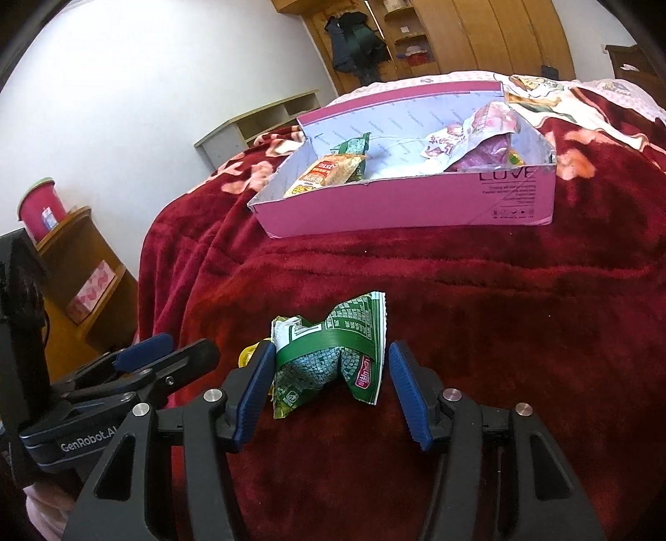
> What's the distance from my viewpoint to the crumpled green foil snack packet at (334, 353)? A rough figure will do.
4 in
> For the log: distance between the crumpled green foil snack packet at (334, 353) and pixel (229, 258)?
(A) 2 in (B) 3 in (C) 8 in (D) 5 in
C
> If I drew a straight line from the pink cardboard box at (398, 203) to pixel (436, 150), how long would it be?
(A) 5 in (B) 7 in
A
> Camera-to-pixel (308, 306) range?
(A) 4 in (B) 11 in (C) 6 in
C
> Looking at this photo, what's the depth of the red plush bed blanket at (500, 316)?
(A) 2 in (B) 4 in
B
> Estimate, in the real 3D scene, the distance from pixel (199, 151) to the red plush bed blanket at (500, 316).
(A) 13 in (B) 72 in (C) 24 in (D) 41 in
B
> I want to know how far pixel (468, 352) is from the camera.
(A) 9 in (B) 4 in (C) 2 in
B
